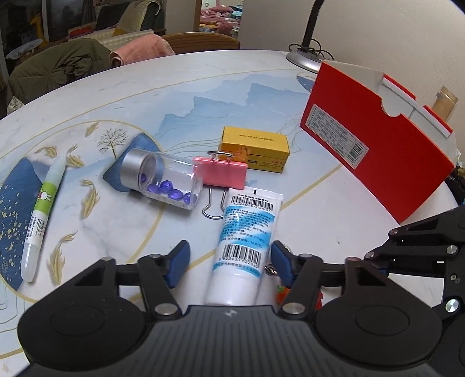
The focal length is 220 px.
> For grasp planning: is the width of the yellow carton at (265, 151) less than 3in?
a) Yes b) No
a
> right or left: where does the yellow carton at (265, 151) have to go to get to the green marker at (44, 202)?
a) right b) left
b
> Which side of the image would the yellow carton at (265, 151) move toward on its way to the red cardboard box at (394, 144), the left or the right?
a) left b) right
b
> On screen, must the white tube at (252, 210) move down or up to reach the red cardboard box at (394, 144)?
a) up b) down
a
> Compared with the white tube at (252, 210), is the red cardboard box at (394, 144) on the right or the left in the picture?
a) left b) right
b
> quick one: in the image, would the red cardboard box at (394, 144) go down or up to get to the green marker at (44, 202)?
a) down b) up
a
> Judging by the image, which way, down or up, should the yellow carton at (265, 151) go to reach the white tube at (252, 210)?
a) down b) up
a
